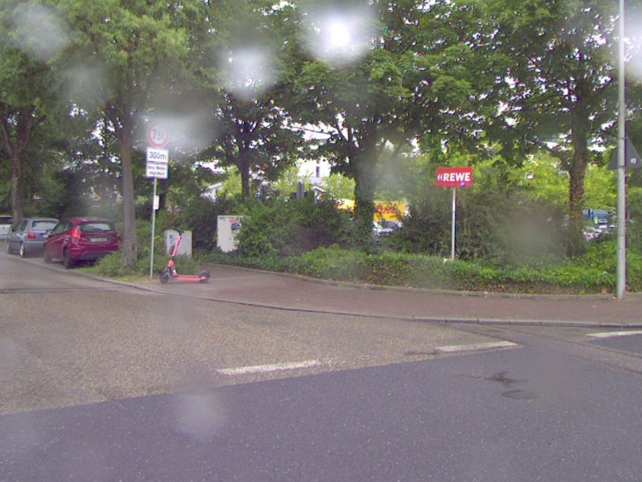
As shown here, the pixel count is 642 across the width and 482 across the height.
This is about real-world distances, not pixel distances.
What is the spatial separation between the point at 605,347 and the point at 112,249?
1247 cm

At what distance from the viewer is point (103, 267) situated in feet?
50.6

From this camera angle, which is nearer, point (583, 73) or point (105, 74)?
point (105, 74)

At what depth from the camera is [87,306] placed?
31.2ft

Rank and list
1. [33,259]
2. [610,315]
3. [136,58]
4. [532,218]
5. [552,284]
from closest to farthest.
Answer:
[610,315] < [136,58] < [552,284] < [532,218] < [33,259]

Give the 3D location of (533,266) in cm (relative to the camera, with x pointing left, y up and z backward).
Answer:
(-428, -49, -1409)

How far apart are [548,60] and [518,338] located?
9.19 m

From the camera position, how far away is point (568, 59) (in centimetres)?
1531

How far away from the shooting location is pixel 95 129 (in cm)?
3413

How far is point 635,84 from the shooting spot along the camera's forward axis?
52.4 feet

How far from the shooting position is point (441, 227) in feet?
50.4

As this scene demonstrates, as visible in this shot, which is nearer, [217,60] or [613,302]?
[613,302]

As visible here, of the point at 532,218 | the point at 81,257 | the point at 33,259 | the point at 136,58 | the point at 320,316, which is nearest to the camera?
the point at 320,316

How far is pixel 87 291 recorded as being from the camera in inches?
436

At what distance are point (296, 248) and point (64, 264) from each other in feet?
21.1

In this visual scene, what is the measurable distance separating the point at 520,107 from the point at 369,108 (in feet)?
18.8

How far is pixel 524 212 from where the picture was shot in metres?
15.0

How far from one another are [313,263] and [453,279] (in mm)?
3186

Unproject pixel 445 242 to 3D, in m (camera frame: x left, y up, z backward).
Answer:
(-2.80, -0.02, -15.60)

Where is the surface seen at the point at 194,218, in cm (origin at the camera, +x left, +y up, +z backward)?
(414, 71, -2095)

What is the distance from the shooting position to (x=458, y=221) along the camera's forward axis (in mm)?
15710

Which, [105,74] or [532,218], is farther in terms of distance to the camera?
[532,218]

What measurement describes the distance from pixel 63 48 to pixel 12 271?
5.22 m
